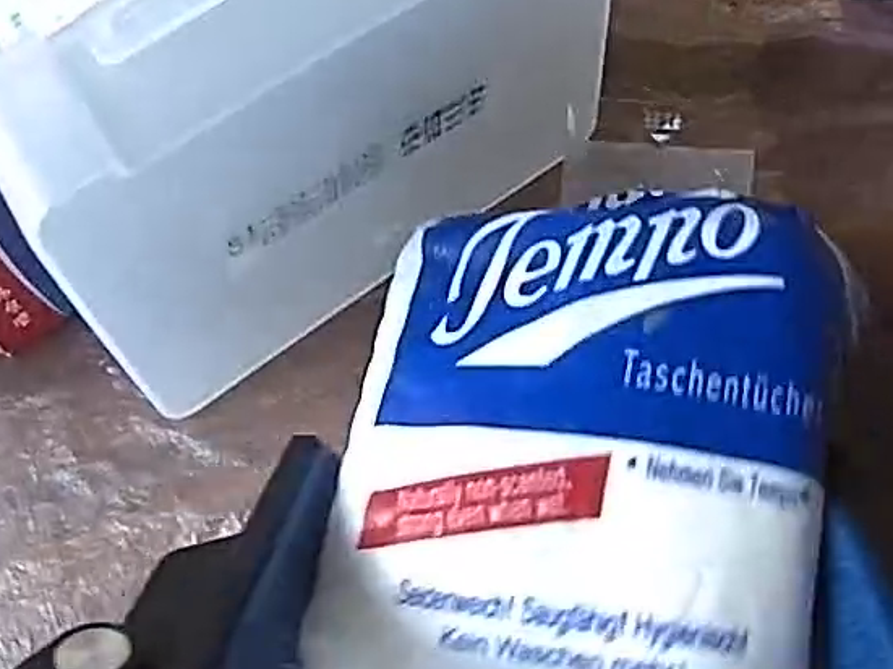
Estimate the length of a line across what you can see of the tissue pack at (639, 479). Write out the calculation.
Actual span ~ 5.1 cm
Edges: (346, 451), (822, 497)
Span in the image = sqrt((822 - 346)**2 + (497 - 451)**2) = 478 px
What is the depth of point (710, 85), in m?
0.163
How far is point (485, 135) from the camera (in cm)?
13.3
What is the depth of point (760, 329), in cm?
10.6
